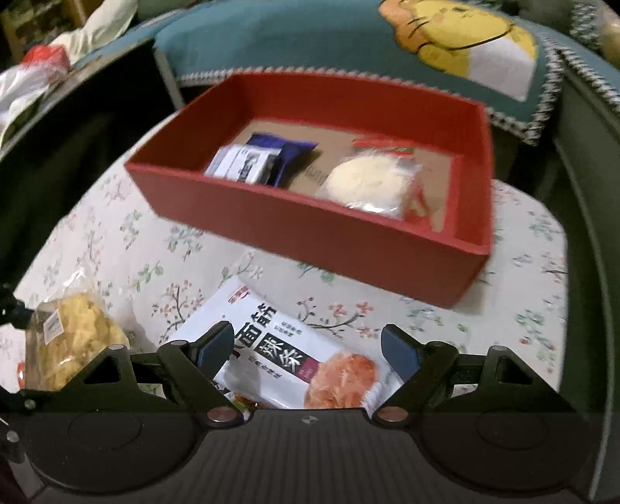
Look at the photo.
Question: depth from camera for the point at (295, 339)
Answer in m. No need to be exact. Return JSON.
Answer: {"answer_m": 0.17}

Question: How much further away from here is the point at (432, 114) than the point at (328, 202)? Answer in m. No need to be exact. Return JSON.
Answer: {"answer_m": 0.09}

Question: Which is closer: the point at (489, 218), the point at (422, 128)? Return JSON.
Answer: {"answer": "point at (489, 218)"}

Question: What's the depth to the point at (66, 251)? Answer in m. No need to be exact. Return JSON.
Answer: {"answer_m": 0.27}

